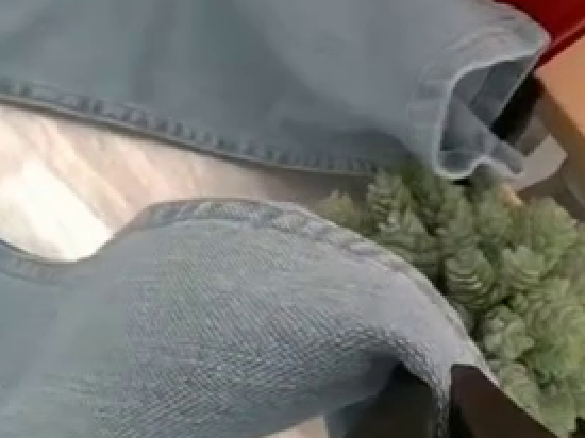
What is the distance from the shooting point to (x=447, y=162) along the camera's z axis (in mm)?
328

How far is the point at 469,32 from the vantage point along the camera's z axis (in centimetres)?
32.3

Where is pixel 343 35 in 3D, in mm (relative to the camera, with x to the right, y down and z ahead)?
(27, -91, 349)

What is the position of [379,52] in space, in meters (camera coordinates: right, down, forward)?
(0.043, -0.080, 0.339)

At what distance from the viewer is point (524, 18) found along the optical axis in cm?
34.0

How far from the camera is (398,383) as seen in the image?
93 mm

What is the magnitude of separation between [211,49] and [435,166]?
0.484 ft

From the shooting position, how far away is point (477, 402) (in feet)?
0.275

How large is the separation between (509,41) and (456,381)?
10.57 inches

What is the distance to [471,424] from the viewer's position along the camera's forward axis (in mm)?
78

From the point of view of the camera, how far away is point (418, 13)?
33.2 centimetres

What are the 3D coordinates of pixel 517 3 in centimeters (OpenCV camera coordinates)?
(11.8, -11.2, 35.7)

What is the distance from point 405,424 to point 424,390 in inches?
0.48

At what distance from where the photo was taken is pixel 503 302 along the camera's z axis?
28.7 cm

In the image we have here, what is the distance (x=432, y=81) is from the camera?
318mm
